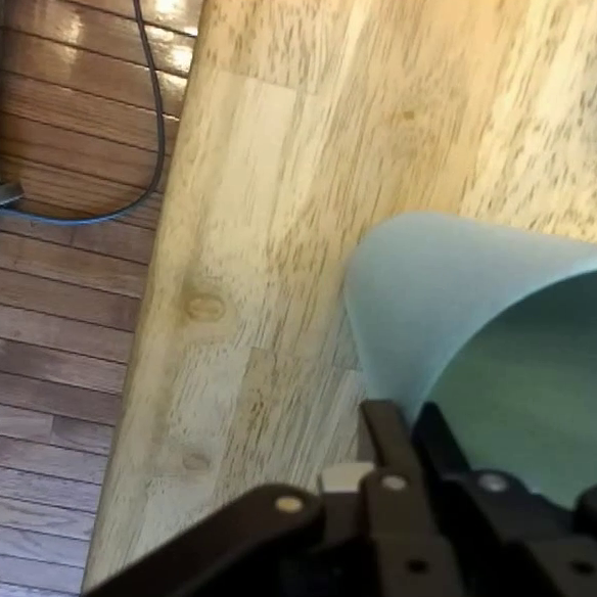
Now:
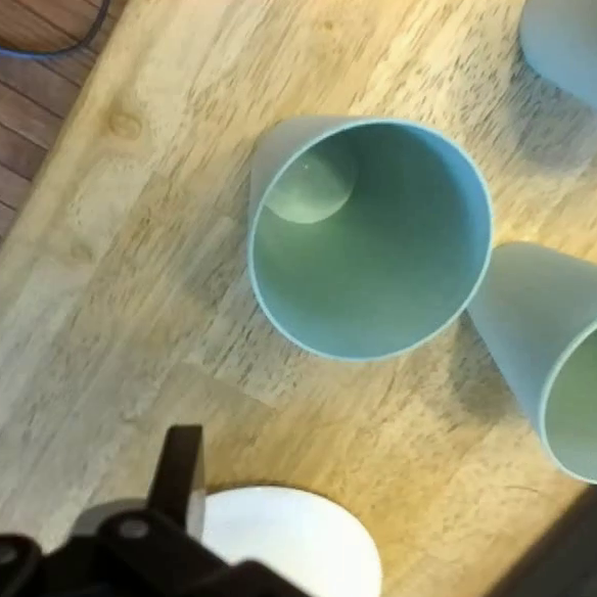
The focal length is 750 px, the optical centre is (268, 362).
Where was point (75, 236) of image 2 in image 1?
[184, 447]
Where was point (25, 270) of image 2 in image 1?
[140, 499]
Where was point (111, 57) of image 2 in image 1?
[168, 239]
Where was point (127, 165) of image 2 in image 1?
[219, 350]
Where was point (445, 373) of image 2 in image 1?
out of view
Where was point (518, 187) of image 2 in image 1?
out of view
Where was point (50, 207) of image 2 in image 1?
[148, 422]
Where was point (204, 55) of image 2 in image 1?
[272, 200]
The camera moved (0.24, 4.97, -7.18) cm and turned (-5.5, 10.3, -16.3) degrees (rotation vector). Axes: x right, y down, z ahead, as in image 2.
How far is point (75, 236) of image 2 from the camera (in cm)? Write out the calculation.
Same point in image 1: (184, 447)
Lens distortion: small
Without the rotation = (184, 447) rotated by (5.5, -10.3, 16.3) degrees = (34, 330)
Parallax in y = 330 - 236 = 94 px
Pixels from centre = 330 - 362 = -32 px
Depth = (focal length * move down - pixels from centre * move ahead) / parallax = (750 * 4.97 - (-32) * (-7.18)) / 94 = (3727.5 - 229.76) / 94 = 3497.74 / 94 = 37.2 cm
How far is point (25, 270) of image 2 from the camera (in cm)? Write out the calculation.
Same point in image 1: (140, 499)
Lens distortion: small
Without the rotation = (140, 499) rotated by (5.5, -10.3, 16.3) degrees = (-26, 369)
Parallax in y = 369 - 270 = 99 px
Pixels from centre = 369 - 362 = 7 px
Depth = (focal length * move down - pixels from centre * move ahead) / parallax = (750 * 4.97 - 7 * (-7.18)) / 99 = (3727.5 - (-50.26)) / 99 = 3777.76 / 99 = 38.2 cm
